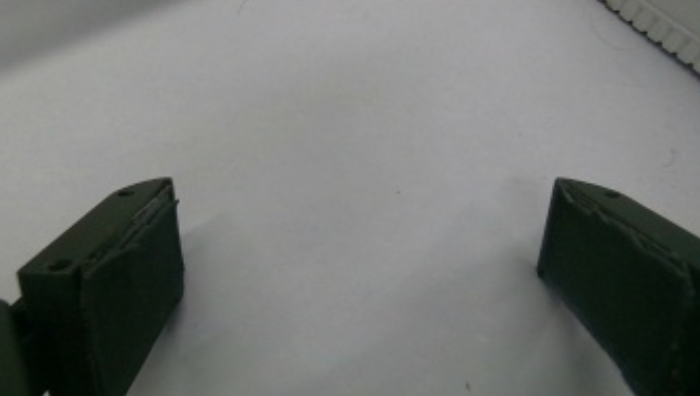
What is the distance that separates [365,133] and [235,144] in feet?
0.114

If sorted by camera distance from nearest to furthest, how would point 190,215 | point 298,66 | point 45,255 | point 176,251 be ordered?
point 45,255 → point 176,251 → point 190,215 → point 298,66

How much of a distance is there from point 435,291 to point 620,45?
0.099 meters

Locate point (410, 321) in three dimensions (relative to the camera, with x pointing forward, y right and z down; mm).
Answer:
(101, 13, 27)

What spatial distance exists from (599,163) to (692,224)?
25mm

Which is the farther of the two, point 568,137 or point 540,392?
point 568,137

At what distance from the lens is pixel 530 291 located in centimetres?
10.5

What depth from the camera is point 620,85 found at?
0.440ft

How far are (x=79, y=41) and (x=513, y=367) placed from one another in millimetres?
146

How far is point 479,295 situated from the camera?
0.104m

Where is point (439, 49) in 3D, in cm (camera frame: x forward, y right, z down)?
(13.8, 2.6, -4.4)

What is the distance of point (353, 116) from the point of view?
12.5 cm

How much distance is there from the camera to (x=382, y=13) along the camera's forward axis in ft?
0.470

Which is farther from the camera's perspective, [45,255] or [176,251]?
[176,251]

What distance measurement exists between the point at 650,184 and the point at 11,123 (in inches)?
6.64

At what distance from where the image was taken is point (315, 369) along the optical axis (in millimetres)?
95

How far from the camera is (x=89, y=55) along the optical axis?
131mm

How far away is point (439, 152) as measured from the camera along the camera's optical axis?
0.121 meters

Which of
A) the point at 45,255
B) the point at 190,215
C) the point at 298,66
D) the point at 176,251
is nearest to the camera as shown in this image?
the point at 45,255

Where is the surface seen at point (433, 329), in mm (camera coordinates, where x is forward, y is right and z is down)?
(100, 18, 29)

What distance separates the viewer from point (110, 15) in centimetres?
13.8
